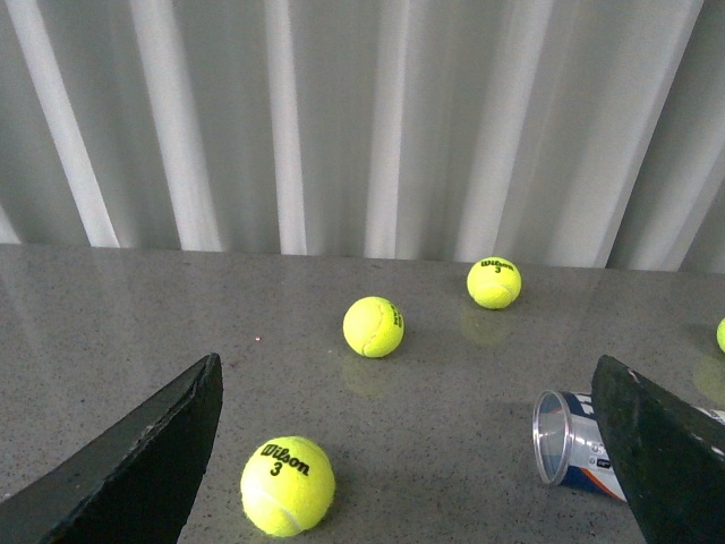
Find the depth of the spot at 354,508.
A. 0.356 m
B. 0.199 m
A. 0.356 m
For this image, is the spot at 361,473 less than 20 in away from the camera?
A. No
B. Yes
B. Yes
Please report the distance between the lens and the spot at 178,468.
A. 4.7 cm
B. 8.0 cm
B. 8.0 cm
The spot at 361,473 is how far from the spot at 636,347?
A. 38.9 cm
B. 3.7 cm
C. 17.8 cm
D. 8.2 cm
A. 38.9 cm
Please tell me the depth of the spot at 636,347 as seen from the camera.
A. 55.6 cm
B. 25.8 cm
A. 55.6 cm
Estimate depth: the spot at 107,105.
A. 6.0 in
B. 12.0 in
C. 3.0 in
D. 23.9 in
D. 23.9 in
